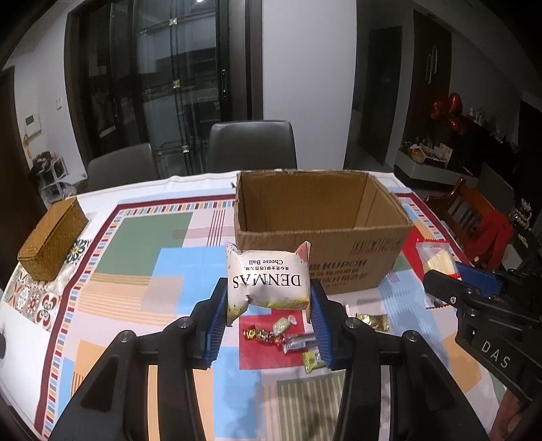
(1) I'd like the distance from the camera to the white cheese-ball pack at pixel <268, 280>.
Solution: 3.9 inches
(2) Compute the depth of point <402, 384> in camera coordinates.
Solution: 1.8 inches
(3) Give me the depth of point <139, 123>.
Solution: 46.7 inches
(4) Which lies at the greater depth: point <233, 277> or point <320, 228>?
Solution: point <320, 228>
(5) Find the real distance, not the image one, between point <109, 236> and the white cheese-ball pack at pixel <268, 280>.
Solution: 20.9 inches
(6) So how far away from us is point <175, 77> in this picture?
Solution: 40.2 inches
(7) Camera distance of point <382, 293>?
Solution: 12.4 inches
